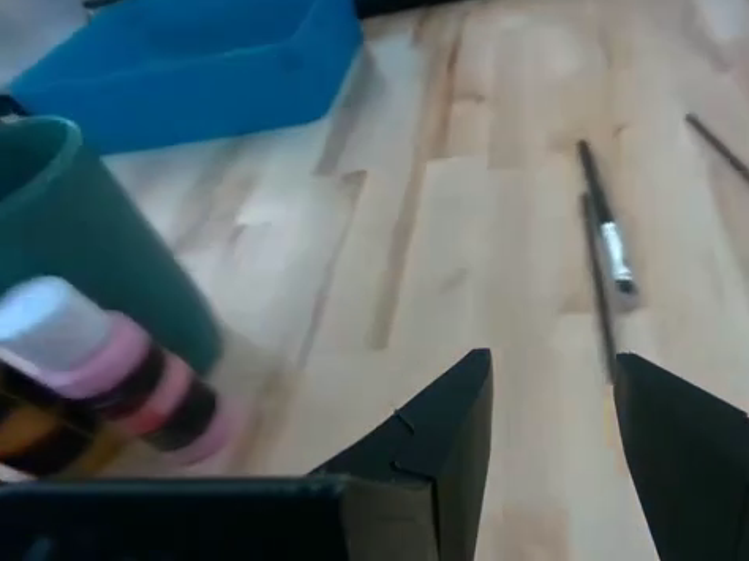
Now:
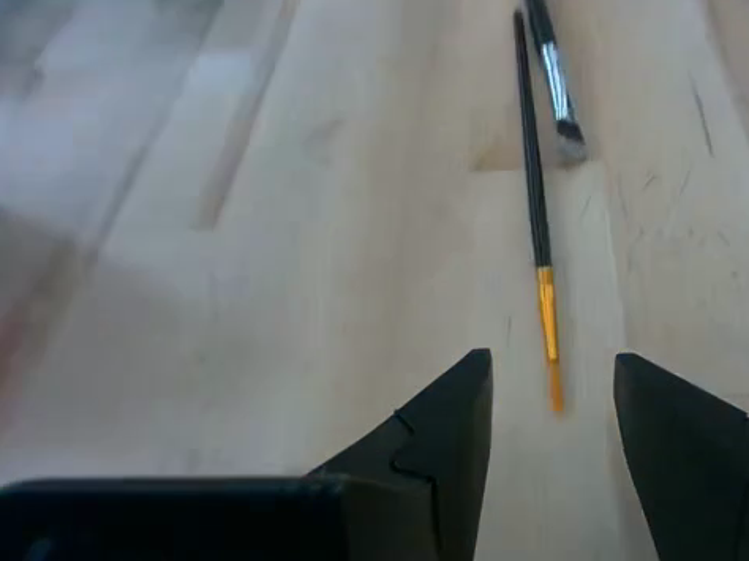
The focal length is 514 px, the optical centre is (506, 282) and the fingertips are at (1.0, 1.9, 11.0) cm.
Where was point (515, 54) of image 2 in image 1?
[583, 227]
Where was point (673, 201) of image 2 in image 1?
[698, 340]
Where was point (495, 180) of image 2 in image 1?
[574, 321]
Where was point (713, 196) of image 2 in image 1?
[724, 336]
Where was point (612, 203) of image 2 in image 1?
[656, 339]
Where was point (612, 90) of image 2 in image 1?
[653, 256]
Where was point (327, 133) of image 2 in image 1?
[456, 282]
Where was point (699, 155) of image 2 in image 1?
[713, 306]
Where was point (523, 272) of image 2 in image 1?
[595, 389]
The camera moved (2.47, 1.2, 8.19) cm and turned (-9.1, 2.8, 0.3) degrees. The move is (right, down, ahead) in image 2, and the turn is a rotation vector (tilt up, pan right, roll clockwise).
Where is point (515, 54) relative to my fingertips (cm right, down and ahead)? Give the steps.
Same point in image 1: (583, 227)
Lens distortion: small
Without the rotation = (583, 227) rotated by (9.1, -2.8, -0.3) degrees = (559, 143)
Disparity in y = 143 - 54 = 89 px
Pixels from centre = 143 - 282 = -139 px
Depth = (focal length * move down - pixels from centre * move ahead) / disparity = (514 * 1.2 - (-139) * 8.19) / 89 = (616.8 - (-1138.41)) / 89 = 1755.21 / 89 = 19.7 cm
Right of the camera = (x - centre x) * depth / focal length = (515 - 506) * 19.7 / 514 = 0.3 cm
Down from the camera = (y - centre y) * depth / focal length = (54 - 282) * 19.7 / 514 = -8.7 cm
From the fingertips = (right, down, depth) - fingertips = (0.3, -8.7, 19.7) - (1.0, 1.9, 11.0) = (-0.7, -10.6, 8.7) cm
Between the fingers? no
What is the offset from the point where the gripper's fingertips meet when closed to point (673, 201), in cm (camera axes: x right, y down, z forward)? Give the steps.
Same point in image 1: (698, 340)
Lens distortion: small
Without the rotation = (698, 340) rotated by (9.1, -2.8, -0.3) degrees = (669, 257)
Disparity in y = 257 - 201 = 56 px
Pixels from centre = 257 - 282 = -25 px
Depth = (focal length * move down - pixels from centre * move ahead) / disparity = (514 * 1.2 - (-25) * 8.19) / 56 = (616.8 - (-204.75)) / 56 = 821.55 / 56 = 14.7 cm
Right of the camera = (x - centre x) * depth / focal length = (673 - 506) * 14.7 / 514 = 4.8 cm
Down from the camera = (y - centre y) * depth / focal length = (201 - 282) * 14.7 / 514 = -2.3 cm
From the fingertips = (right, down, depth) - fingertips = (4.8, -2.3, 14.7) - (1.0, 1.9, 11.0) = (3.8, -4.2, 3.7) cm
Between the fingers? no
